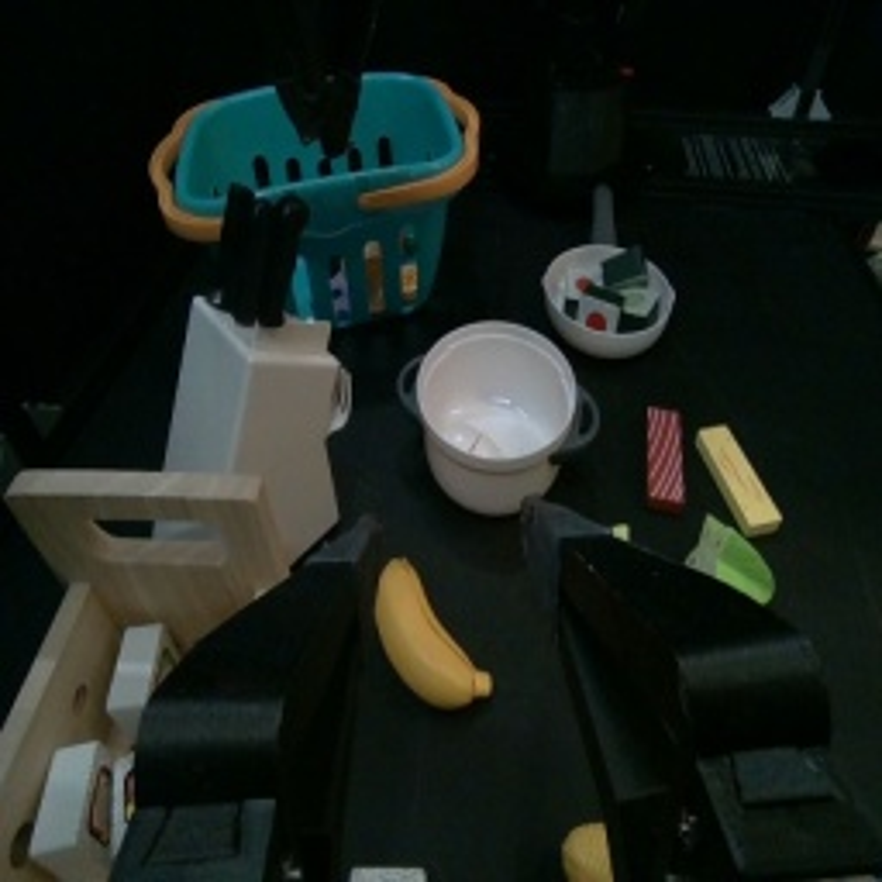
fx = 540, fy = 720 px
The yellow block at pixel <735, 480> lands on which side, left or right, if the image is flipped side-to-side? left
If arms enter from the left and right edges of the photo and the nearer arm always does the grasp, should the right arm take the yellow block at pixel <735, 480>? yes
